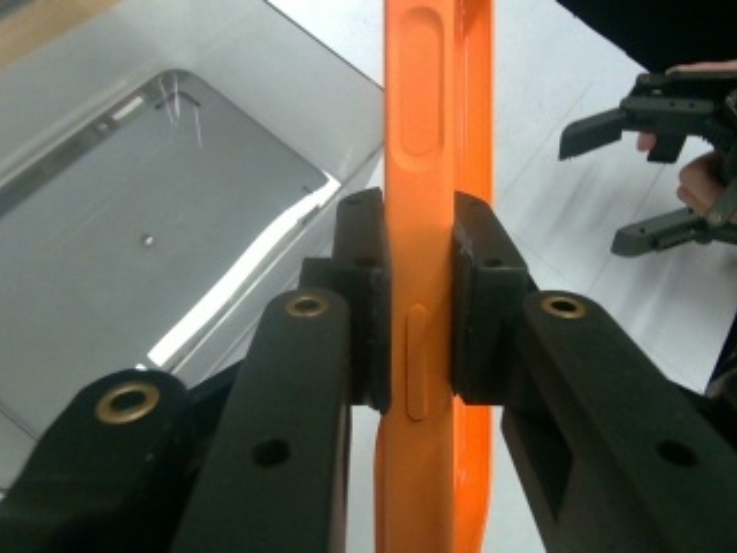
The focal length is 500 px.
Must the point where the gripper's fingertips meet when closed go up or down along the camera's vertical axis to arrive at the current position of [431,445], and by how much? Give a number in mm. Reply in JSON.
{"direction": "down", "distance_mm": 37}

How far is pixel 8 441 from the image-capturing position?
0.25 metres

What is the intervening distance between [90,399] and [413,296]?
0.06 meters

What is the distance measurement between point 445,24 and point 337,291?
0.05 meters

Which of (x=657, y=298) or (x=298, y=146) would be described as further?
(x=657, y=298)

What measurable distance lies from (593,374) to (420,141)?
0.05 metres

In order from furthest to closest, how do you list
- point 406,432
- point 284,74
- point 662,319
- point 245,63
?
point 662,319 > point 245,63 > point 284,74 > point 406,432

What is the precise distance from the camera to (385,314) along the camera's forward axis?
0.283 ft

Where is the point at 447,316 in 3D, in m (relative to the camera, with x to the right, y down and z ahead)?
(0.015, 0.008, 0.094)

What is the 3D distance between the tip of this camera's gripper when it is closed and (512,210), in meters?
0.29

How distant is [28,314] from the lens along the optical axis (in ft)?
0.88

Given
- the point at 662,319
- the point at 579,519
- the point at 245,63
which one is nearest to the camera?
the point at 579,519

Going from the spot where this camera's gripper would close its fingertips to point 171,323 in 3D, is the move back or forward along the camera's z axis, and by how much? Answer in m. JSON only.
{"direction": "forward", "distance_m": 0.177}

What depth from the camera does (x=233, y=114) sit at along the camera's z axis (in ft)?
1.13

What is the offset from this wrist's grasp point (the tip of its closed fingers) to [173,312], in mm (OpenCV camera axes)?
(-117, 25, 179)

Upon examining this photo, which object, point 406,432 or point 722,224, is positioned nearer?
point 406,432

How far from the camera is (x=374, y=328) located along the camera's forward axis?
0.09 meters

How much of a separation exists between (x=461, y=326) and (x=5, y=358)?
26.8 cm

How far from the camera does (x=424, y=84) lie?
0.309 ft

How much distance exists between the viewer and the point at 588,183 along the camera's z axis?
0.40 metres

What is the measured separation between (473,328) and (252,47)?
0.905ft

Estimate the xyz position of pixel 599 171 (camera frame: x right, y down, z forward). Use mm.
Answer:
(190, -86, 407)

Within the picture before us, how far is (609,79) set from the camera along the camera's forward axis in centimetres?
45.0

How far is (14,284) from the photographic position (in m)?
0.27

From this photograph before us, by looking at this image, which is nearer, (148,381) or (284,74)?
(148,381)

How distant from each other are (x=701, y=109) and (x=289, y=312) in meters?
0.31

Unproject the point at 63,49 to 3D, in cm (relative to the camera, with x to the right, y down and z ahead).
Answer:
(-20.1, -14.9, 32.8)
